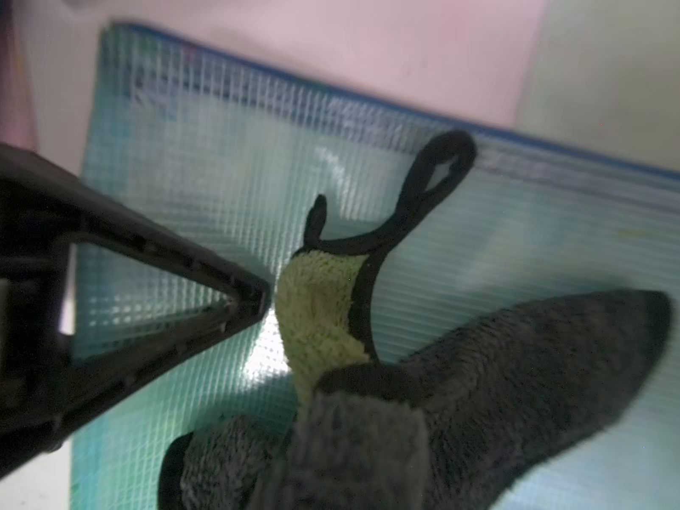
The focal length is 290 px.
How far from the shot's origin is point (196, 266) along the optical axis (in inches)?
3.60

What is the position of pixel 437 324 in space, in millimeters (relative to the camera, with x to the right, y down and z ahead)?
(38, 25, 113)

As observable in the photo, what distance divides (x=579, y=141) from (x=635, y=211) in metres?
0.033

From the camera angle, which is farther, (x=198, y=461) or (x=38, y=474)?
(x=38, y=474)

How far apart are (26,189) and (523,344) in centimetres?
14.7

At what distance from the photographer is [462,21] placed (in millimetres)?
110

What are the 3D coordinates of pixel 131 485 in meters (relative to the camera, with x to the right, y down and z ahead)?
(-0.087, 0.089, 0.116)

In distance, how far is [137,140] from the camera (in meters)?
0.106

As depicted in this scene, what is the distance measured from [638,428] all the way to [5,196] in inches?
8.22

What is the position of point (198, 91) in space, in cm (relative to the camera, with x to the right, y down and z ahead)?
(-5.3, -5.7, 10.5)

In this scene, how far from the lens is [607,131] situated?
0.112 m

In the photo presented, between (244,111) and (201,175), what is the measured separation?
2.7cm

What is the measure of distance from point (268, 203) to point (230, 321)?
43mm

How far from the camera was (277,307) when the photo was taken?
0.326 ft

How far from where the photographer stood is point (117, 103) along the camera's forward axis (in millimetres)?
106

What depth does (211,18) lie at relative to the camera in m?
0.105

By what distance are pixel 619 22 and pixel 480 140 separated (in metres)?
0.067

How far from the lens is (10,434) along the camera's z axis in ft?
0.205

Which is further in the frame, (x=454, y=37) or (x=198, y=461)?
(x=454, y=37)

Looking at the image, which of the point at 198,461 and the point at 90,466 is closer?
the point at 198,461

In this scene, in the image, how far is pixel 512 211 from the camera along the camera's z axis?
0.111 m
